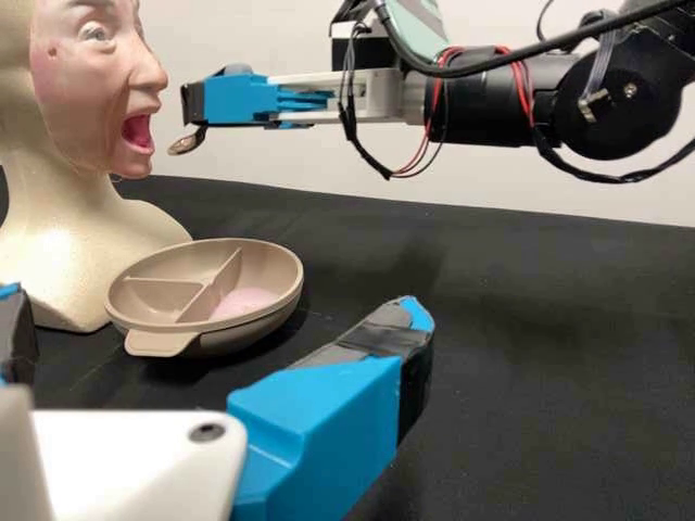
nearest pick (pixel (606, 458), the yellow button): yellow button not visible
depth at pixel (400, 99): 13.0 inches
beige divided bowl position in the image: (205, 286)
